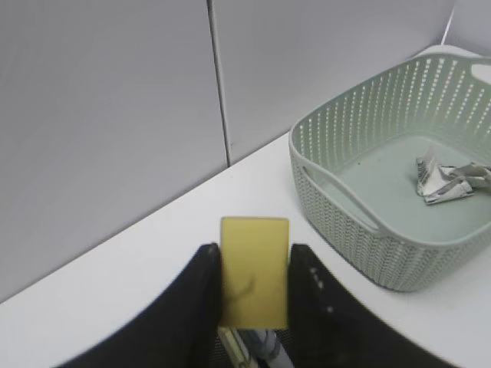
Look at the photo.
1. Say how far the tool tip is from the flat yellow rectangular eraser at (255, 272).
about 0.8 cm
